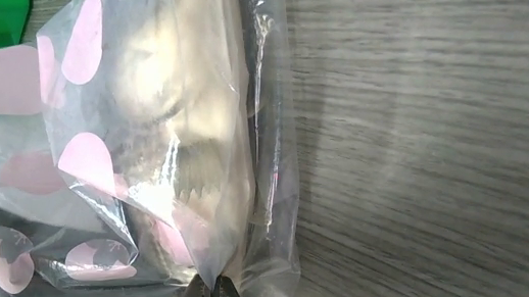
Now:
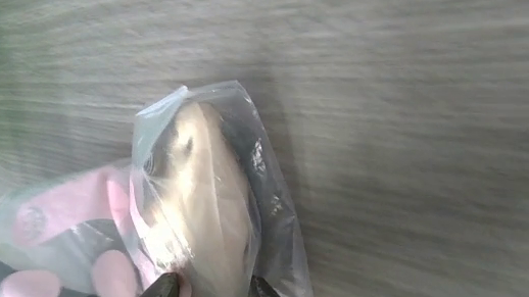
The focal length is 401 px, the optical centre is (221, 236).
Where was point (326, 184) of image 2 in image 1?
[456, 168]
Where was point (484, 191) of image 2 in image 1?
out of view
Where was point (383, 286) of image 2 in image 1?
out of view
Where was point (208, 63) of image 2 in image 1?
out of view
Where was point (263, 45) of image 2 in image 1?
out of view
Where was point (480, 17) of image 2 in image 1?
out of view
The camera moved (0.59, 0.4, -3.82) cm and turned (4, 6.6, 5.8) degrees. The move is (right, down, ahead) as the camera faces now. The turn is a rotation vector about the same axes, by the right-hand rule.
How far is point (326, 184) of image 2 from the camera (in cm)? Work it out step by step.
Match in image 1: (456, 168)
Lens distortion: small
Corrected for the turn = (456, 168) rotated by (-4, -6.6, -5.8) degrees = (390, 180)
Parallax in x = 390 - 326 = 64 px
Pixels from centre = 390 - 221 = 169 px
Depth = (focal length × move right - pixels from centre × move ahead) / parallax = (401 × 0.59 - 169 × (-3.82)) / 64 = (236.59 - (-645.58)) / 64 = 882.17 / 64 = 13.8 cm
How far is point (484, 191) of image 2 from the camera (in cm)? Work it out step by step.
Match in image 1: out of view, so can't triangulate
Estimated depth ≈ 10.6 cm
